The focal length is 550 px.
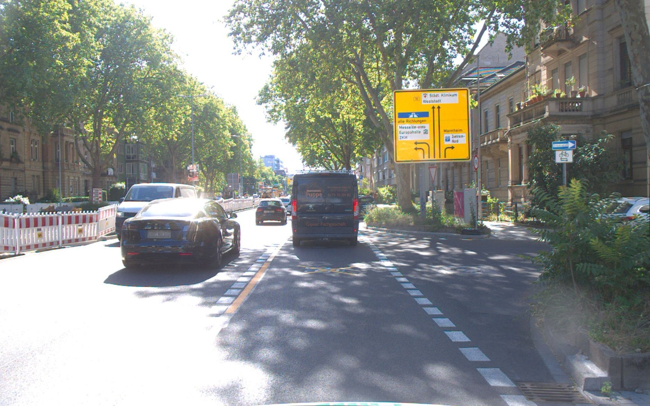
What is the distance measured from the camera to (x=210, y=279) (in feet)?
33.4

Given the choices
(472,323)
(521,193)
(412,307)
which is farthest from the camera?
(521,193)

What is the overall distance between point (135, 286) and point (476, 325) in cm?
560

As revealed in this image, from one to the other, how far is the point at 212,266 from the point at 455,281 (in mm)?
4760

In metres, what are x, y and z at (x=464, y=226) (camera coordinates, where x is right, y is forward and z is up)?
(5.28, 21.54, -1.00)

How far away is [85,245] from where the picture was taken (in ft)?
55.1

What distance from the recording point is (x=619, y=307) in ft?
17.7

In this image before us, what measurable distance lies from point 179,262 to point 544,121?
2068 centimetres

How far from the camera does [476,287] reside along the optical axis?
31.1 ft

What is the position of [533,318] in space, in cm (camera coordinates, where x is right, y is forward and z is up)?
(263, 708, -147)

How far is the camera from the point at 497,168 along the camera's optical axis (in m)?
41.1

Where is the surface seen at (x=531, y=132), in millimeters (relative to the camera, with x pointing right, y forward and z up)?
(8622, 23454, 2740)

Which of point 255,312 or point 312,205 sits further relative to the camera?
point 312,205

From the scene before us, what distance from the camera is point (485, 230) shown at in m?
21.1

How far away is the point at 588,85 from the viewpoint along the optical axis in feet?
84.2

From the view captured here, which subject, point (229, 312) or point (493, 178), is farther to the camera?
point (493, 178)

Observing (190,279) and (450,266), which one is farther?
(450,266)

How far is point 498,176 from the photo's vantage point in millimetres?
41044

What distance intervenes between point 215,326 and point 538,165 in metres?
19.8

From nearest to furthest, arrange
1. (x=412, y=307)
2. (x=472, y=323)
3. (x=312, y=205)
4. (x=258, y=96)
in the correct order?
(x=472, y=323)
(x=412, y=307)
(x=312, y=205)
(x=258, y=96)

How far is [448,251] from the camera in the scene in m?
15.0

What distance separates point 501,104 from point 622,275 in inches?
1417

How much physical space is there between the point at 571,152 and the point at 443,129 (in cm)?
592
